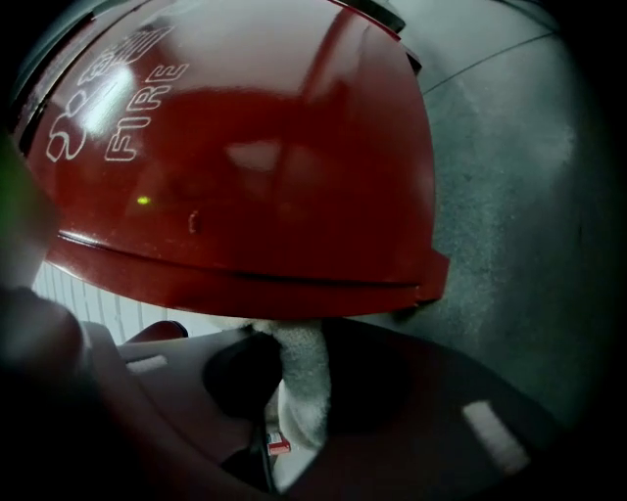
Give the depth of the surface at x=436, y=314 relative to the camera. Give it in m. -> Somewhere near 0.111 m.
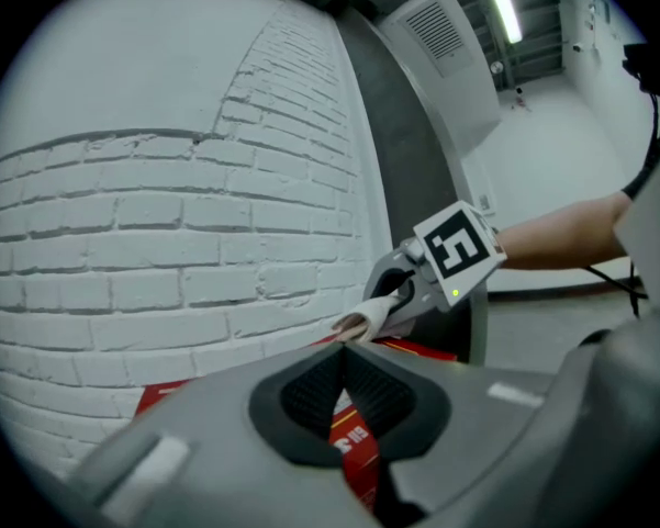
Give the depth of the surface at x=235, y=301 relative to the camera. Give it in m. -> Somewhere near 0.254 m.
